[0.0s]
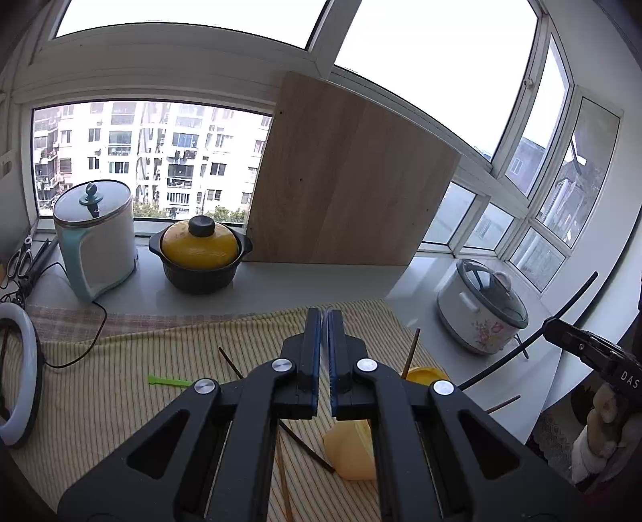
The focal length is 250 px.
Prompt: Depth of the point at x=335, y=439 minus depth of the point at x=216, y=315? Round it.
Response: -6 inches.

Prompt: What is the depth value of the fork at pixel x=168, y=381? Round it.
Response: 10 inches.

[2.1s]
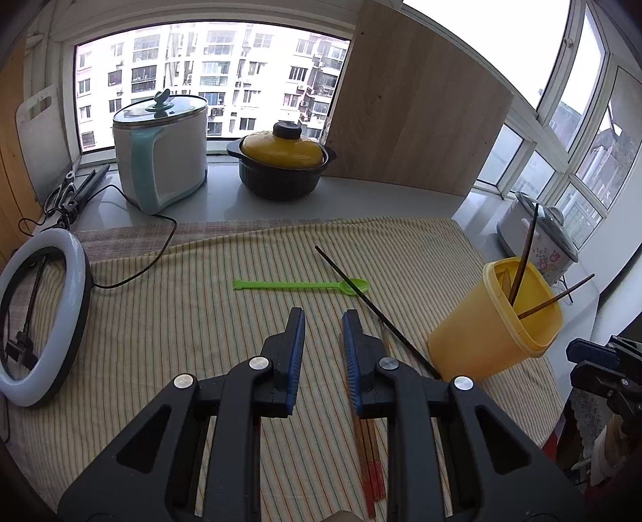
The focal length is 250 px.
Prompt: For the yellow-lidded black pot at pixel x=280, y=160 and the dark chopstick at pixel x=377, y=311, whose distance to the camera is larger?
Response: The yellow-lidded black pot.

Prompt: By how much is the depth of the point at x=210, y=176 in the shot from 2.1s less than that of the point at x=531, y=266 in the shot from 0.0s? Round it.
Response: 33 inches.

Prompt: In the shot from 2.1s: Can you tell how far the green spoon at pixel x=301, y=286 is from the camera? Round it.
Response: 12 inches.

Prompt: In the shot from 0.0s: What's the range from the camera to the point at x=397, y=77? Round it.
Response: 20 inches.

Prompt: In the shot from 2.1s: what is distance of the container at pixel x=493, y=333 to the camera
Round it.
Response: 7 inches.

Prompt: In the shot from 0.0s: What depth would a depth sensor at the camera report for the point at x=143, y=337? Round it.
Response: 12 inches.

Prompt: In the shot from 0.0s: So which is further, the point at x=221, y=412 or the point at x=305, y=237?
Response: The point at x=305, y=237.

